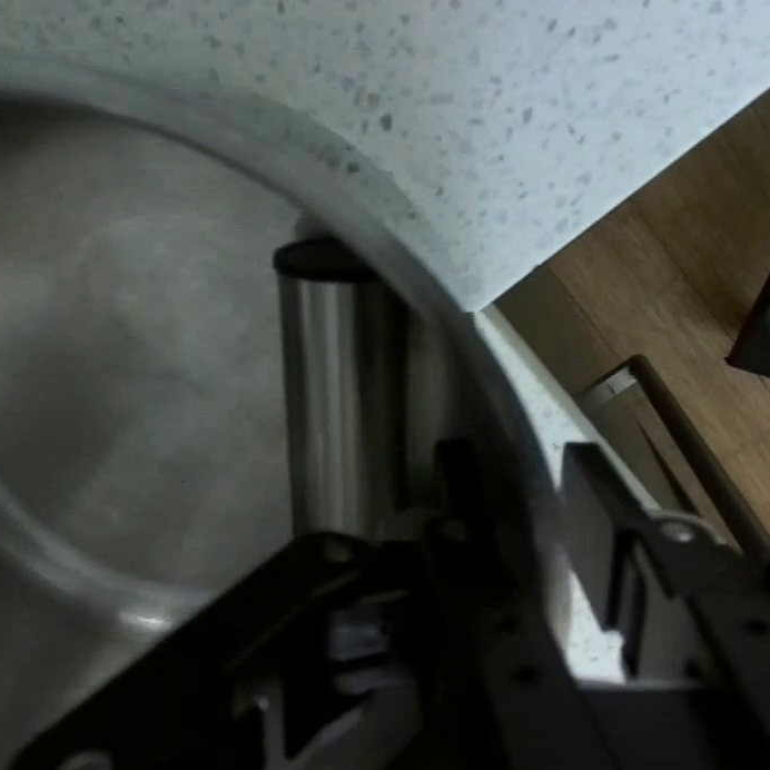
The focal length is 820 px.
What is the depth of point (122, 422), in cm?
23.6
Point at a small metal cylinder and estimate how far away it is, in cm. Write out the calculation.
Position in the image: (342, 313)
Edges: (285, 392), (402, 384)
Size in pixels = √((402 - 285)² + (392 - 384)²) = 117 px
Physical size ≈ 2.7 cm
Depth = focal length × physical size / size in pixels = 820 × 2.7 / 117 = 18.9 cm
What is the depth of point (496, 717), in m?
0.079
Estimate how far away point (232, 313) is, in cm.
22.1
